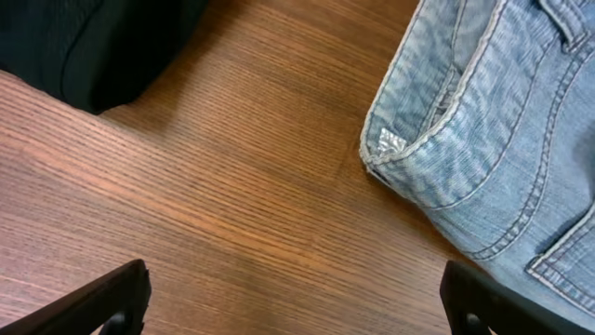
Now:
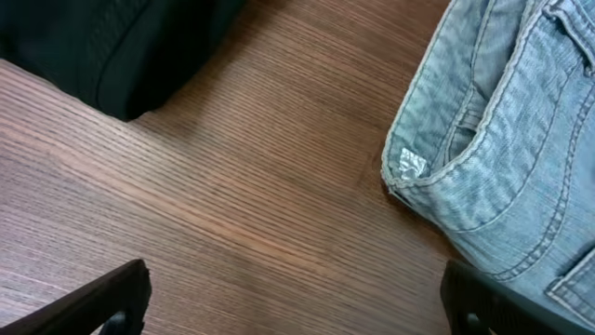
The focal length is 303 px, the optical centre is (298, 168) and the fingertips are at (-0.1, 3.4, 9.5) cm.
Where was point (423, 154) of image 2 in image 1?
[403, 135]
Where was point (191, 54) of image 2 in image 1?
[160, 44]
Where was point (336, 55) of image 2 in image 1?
[312, 44]
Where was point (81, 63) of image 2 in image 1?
[43, 53]
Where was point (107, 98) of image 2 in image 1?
[71, 88]
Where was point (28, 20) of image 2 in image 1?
out of view
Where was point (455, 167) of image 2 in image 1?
[428, 139]
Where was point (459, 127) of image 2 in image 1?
[439, 108]
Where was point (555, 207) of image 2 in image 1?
[532, 183]
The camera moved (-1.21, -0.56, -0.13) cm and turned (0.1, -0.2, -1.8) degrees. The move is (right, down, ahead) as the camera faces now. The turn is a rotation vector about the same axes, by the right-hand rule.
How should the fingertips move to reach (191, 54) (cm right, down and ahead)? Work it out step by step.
In image 1: (160, 44)
Lens distortion: small
With the camera's turn undone = (160, 44) rotated by (-0.1, 0.2, 1.8) degrees = (165, 41)
Disparity in x = 165 − 191 = -26 px
Pixels from centre = 165 − 298 = -133 px
Depth = (focal length × move right − pixels from centre × move ahead) ÷ disparity = (303 × (-1.21) − (-133) × (-0.13)) ÷ (-26) = (-366.63 − 17.29) ÷ (-26) = -383.92 ÷ (-26) = 14.8 cm
Right of the camera = (x − centre x) × depth ÷ focal length = (191 − 298) × 14.8 ÷ 303 = -5.2 cm
Down from the camera = (y − centre y) × depth ÷ focal length = (54 − 168) × 14.8 ÷ 303 = -5.6 cm
From the fingertips = (right, down, depth) − fingertips = (-5.2, -5.6, 14.8) − (-0.1, 3.4, 9.5) = (-5.1, -9.0, 5.3) cm
Is that point where the fingertips would close? no
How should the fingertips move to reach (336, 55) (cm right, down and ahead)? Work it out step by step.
In image 1: (312, 44)
Lens distortion: small
With the camera's turn undone = (312, 44) rotated by (-0.1, 0.2, 1.8) degrees = (317, 45)
Disparity in x = 317 − 336 = -19 px
Pixels from centre = 317 − 298 = 19 px
Depth = (focal length × move right − pixels from centre × move ahead) ÷ disparity = (303 × (-1.21) − 19 × (-0.13)) ÷ (-19) = (-366.63 − (-2.47)) ÷ (-19) = -364.16 ÷ (-19) = 19.2 cm
Right of the camera = (x − centre x) × depth ÷ focal length = (336 − 298) × 19.2 ÷ 303 = 2.4 cm
Down from the camera = (y − centre y) × depth ÷ focal length = (55 − 168) × 19.2 ÷ 303 = -7.2 cm
From the fingertips = (right, down, depth) − fingertips = (2.4, -7.2, 19.2) − (-0.1, 3.4, 9.5) = (2.5, -10.6, 9.7) cm
Is that point where the fingertips would close? no
